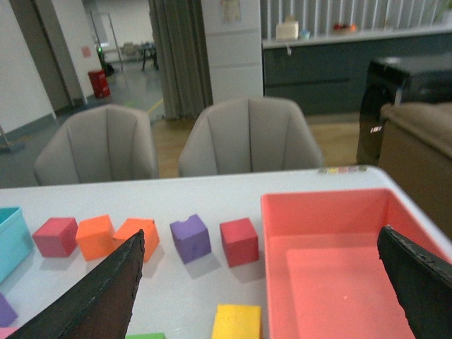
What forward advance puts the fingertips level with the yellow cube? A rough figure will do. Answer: Approximately 134mm
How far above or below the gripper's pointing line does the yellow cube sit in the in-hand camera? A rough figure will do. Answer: 266mm down
